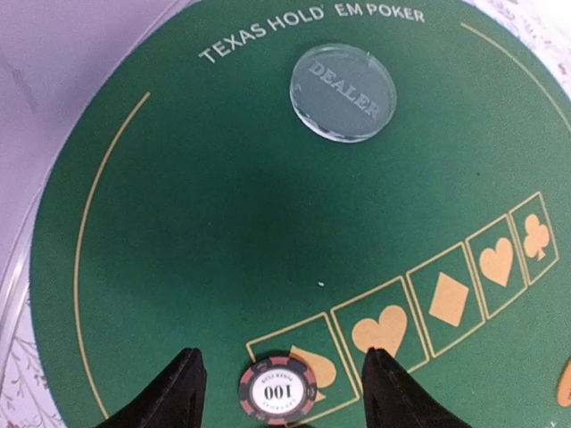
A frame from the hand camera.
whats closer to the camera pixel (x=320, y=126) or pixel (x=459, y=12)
pixel (x=320, y=126)
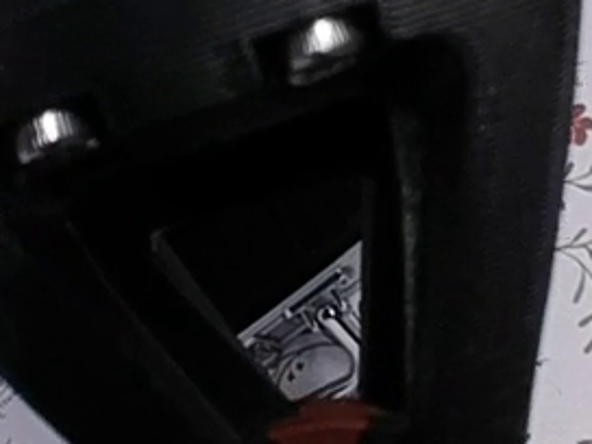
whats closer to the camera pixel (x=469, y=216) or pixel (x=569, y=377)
pixel (x=469, y=216)
